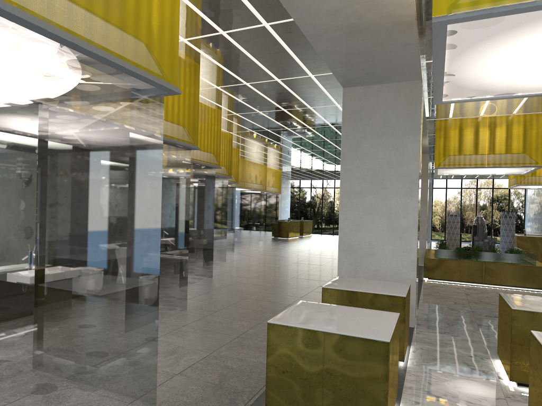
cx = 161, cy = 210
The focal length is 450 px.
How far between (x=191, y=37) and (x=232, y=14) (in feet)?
4.32

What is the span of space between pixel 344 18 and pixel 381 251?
5534 millimetres

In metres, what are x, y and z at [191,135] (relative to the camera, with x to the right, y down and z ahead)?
(0.71, -1.74, 10.57)

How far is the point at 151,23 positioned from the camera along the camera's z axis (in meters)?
5.04

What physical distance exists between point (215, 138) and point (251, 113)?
1.82 m

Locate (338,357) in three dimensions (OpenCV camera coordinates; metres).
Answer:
(1.90, 1.59, 4.87)

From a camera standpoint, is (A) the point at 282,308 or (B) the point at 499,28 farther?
(A) the point at 282,308

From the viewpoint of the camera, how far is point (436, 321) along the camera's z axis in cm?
1043

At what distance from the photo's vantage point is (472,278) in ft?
52.6

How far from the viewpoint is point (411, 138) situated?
387 inches

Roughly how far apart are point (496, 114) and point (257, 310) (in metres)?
11.4

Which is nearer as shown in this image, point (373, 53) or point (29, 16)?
point (29, 16)

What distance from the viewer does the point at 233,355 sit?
7556mm

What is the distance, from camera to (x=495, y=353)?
26.6 feet

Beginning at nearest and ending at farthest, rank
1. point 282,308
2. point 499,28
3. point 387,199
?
point 499,28
point 387,199
point 282,308

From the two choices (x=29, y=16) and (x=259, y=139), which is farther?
(x=259, y=139)

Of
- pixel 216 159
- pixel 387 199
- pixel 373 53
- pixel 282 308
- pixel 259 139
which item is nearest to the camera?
pixel 373 53

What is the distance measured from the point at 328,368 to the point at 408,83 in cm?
759

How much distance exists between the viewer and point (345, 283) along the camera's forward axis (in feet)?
27.2

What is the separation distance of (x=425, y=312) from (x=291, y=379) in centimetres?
804

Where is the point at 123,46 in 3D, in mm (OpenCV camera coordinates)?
(-378, -1666, 4608)

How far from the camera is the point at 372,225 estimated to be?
10.2 meters

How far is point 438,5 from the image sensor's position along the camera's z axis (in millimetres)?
3903
